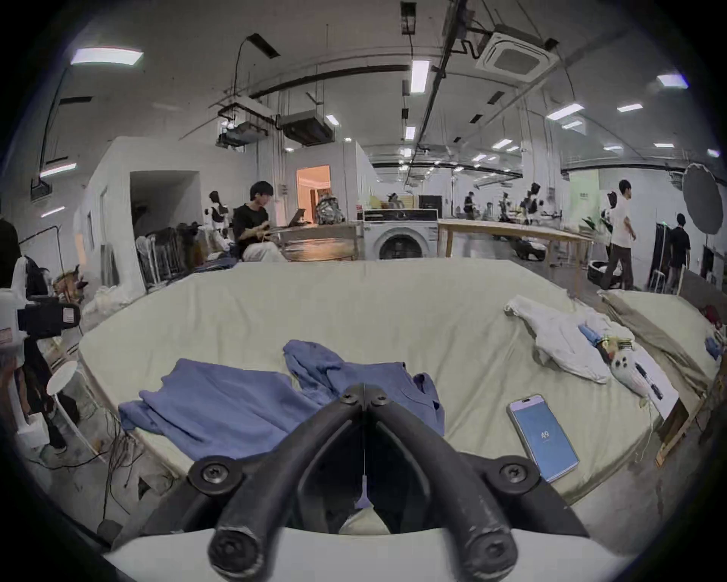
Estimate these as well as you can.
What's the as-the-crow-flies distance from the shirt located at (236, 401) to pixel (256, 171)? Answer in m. 7.107
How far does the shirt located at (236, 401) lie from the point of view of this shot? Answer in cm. 30.1
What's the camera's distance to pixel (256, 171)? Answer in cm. 541.6
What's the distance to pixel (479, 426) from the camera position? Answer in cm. 24.2
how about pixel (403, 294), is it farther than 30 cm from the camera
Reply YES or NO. YES
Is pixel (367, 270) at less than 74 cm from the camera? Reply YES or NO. NO
